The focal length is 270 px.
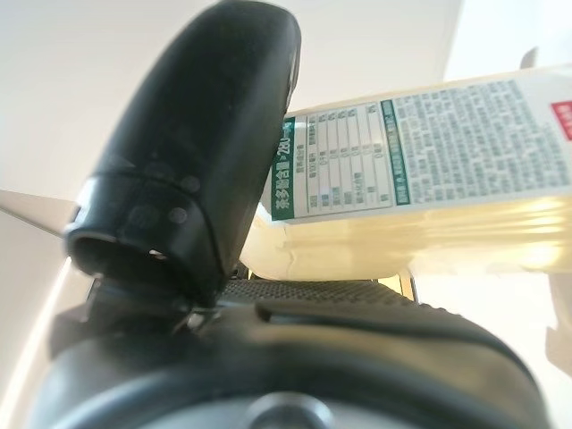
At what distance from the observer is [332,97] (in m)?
0.261

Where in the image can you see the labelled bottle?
(430, 169)
